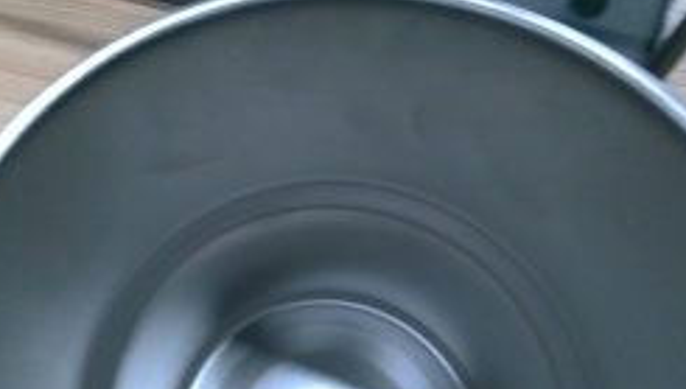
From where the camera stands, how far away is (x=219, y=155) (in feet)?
0.274

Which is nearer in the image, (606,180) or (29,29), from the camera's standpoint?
(606,180)

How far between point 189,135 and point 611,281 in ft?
0.178

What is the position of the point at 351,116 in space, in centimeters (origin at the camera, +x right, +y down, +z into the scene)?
(0.1, -1.0, 8.2)

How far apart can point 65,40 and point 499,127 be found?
15.0 centimetres

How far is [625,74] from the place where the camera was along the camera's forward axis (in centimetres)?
6.3

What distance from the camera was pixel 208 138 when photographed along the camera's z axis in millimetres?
80

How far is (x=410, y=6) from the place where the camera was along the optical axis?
6.9 cm

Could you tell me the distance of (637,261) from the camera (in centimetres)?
7.1

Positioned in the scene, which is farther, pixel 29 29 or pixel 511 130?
pixel 29 29

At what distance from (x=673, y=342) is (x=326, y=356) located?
68 millimetres

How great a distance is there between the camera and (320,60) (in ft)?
0.248

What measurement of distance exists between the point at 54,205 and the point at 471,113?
0.168 ft

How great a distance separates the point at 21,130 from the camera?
5.9 cm

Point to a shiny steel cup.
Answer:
(365, 295)

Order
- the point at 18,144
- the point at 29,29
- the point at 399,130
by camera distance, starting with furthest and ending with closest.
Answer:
1. the point at 29,29
2. the point at 399,130
3. the point at 18,144

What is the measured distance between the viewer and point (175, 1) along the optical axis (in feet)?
0.596

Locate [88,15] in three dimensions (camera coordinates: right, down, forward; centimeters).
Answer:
(-7.9, -5.6, 18.3)
